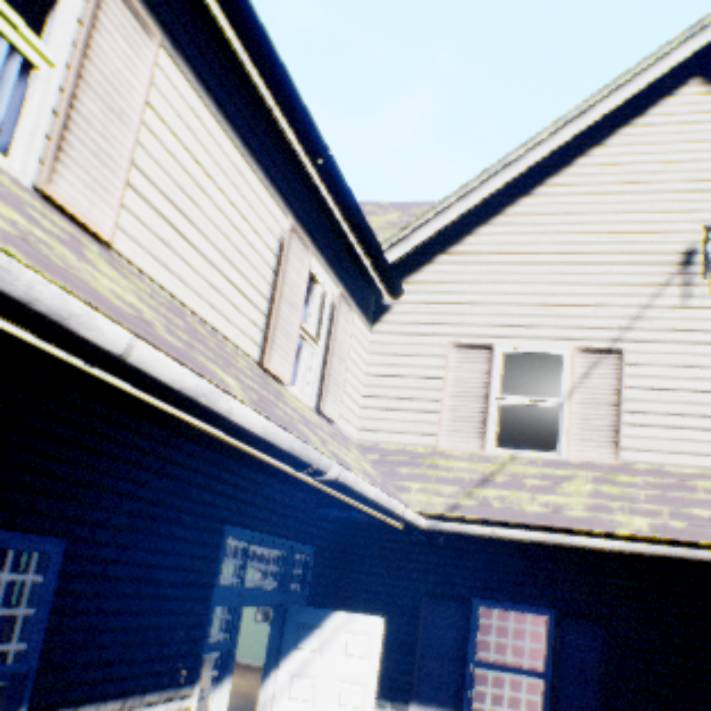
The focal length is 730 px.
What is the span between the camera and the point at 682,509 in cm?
830

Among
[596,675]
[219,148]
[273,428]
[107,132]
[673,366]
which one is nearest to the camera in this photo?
[273,428]

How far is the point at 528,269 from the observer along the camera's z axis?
34.9 ft

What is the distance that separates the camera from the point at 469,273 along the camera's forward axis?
10881mm

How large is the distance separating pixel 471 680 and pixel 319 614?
243 centimetres

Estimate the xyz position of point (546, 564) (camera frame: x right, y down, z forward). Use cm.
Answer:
(245, 270, 924)

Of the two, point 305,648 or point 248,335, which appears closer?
point 248,335

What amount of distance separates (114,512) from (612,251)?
7932mm

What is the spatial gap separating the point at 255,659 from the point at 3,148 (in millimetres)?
18037

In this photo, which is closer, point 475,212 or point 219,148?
point 219,148

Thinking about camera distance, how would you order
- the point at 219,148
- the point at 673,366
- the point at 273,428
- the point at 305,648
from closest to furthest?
1. the point at 273,428
2. the point at 219,148
3. the point at 305,648
4. the point at 673,366

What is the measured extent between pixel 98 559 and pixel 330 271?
5120 millimetres

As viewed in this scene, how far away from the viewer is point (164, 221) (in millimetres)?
5637

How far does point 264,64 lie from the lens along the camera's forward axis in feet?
21.1

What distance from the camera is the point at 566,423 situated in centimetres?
976

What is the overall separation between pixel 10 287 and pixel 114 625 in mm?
3671

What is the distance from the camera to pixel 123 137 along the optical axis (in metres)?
4.92

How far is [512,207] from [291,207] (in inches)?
172

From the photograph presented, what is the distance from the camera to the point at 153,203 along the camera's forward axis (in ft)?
18.0

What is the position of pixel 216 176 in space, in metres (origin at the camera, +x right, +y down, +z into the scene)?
(-1.21, -1.55, 6.39)

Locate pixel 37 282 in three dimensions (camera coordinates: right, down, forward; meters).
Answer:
(-1.03, -0.23, 2.36)

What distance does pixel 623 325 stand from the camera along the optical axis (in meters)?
9.98

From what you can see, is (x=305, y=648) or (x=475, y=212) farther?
(x=475, y=212)
